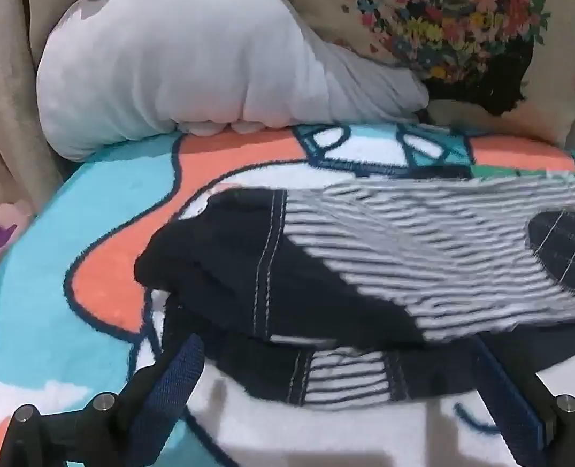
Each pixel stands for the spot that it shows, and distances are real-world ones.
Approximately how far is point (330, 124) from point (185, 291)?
229 millimetres

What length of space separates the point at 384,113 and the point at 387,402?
0.264 meters

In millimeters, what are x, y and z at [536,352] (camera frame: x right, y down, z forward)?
(136, 68, 136)

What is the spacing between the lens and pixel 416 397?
138mm

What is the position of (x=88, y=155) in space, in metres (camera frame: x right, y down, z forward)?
(-0.262, -0.099, 0.363)

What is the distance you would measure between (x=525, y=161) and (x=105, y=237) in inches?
15.49

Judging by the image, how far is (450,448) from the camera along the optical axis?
0.117 meters

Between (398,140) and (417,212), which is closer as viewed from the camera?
(417,212)

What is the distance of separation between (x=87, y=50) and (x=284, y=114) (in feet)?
0.717

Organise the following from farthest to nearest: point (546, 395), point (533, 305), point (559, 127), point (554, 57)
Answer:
point (559, 127) → point (554, 57) → point (533, 305) → point (546, 395)

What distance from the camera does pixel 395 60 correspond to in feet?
0.847

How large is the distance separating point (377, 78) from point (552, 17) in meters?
0.174

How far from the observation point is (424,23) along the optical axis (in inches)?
8.23

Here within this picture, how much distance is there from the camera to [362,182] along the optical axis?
231 millimetres

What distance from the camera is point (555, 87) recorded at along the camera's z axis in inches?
8.09

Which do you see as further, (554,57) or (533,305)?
(554,57)

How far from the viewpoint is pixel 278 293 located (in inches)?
6.52

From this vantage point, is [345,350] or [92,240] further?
[92,240]

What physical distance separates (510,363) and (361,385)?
3.28 inches

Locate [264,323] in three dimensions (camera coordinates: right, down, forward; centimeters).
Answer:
(-1.2, 4.4, 16.0)

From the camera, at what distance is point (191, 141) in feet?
1.143

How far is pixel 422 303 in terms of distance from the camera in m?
0.159

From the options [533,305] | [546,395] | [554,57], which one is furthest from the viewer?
[554,57]
